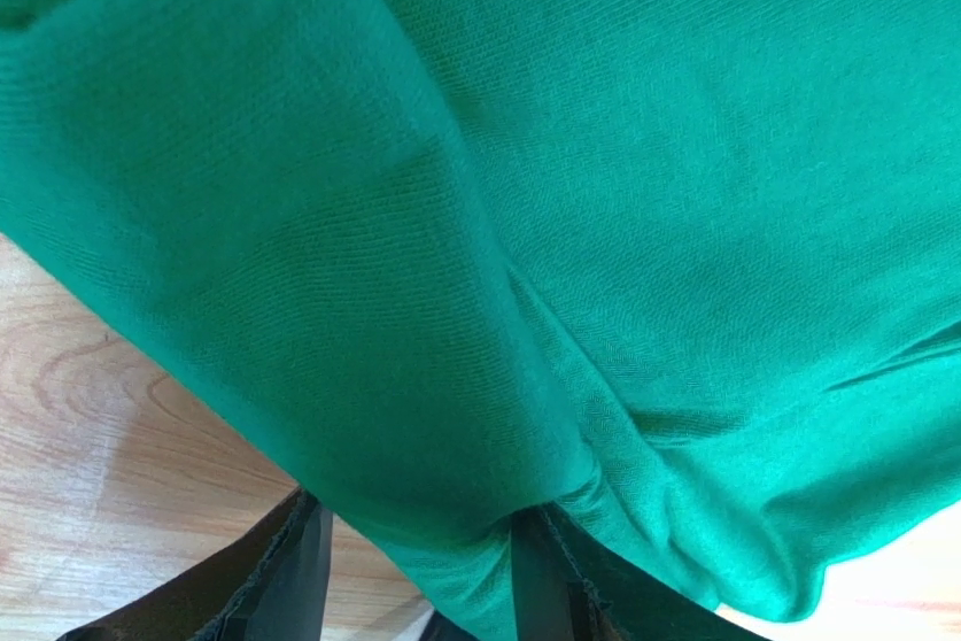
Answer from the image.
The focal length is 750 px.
(1) Would you say the green fabric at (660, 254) is less than 110 mm from the gripper's fingertips?
Solution: Yes
